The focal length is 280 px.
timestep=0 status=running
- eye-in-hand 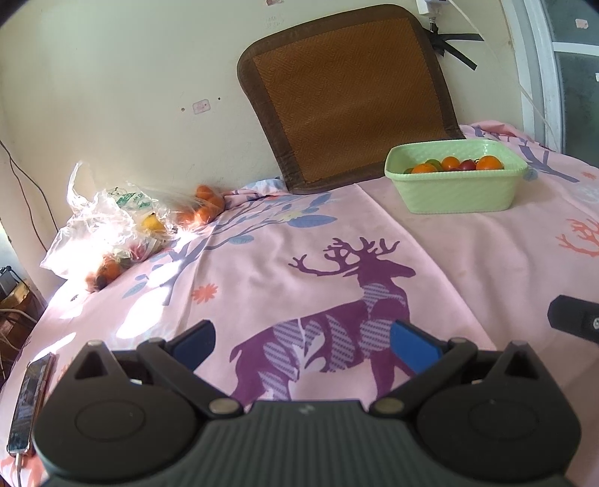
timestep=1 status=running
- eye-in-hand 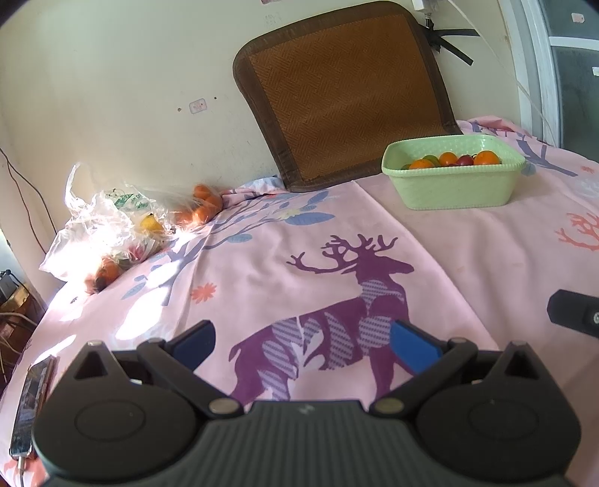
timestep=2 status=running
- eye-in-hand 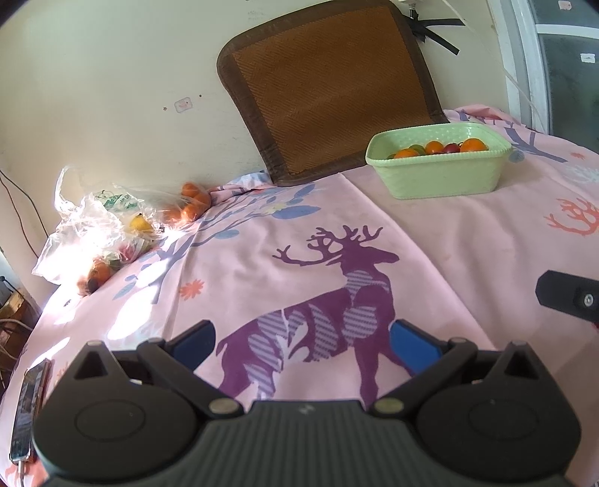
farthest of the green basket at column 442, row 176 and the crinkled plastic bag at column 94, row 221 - The crinkled plastic bag.
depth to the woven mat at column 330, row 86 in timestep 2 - 44.8 centimetres.
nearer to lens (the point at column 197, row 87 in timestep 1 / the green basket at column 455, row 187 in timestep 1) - The green basket at column 455, row 187 in timestep 1.
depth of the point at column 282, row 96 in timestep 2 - 45.3 centimetres.
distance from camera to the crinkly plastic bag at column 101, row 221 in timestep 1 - 39.6 centimetres.
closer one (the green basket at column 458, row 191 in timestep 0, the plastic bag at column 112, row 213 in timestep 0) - The green basket.
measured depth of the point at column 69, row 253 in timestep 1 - 36.0 centimetres.
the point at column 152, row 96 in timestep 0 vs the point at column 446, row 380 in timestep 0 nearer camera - The point at column 446, row 380 in timestep 0.
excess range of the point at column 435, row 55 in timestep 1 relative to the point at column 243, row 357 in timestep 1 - 22.8 centimetres.
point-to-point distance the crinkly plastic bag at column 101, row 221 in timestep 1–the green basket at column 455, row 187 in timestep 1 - 53.9 centimetres.
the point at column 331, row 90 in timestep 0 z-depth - 44.9 centimetres.
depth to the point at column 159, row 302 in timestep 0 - 29.0 centimetres.
